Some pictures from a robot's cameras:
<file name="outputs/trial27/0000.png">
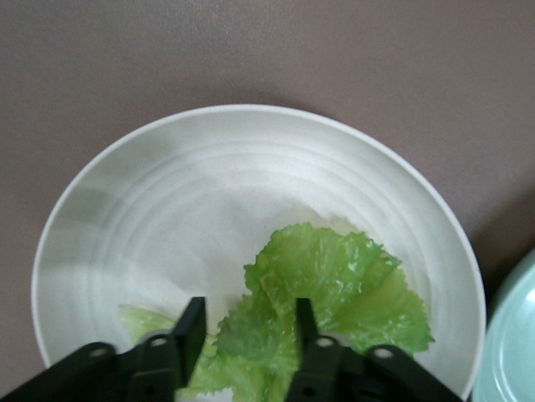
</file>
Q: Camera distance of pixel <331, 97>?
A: Approximately 15.9 cm.
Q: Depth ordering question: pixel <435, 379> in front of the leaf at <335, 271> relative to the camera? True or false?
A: True.
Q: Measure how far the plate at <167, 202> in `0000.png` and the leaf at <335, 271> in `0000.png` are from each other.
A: Approximately 9.2 cm.
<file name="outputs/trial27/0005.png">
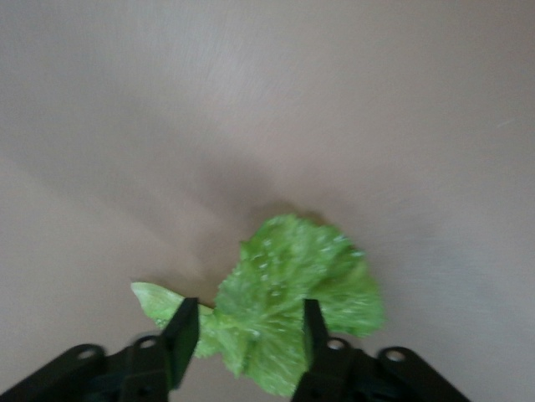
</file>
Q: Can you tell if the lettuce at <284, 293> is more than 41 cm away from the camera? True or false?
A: False.
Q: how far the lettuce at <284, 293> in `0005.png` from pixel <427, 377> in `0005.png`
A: Approximately 12.5 cm.
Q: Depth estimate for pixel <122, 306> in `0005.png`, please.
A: Approximately 23.5 cm.
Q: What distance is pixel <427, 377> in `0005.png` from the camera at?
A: Approximately 9.6 cm.
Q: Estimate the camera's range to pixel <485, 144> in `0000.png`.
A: Approximately 15.9 cm.
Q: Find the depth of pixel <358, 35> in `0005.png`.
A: Approximately 19.1 cm.
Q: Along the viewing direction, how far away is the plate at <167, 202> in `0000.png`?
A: Approximately 17.0 cm.
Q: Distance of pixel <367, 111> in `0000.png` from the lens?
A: Approximately 16.0 cm.
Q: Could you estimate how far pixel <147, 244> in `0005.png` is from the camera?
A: Approximately 22.4 cm.
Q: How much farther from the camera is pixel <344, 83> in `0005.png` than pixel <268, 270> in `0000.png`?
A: 4.4 cm.
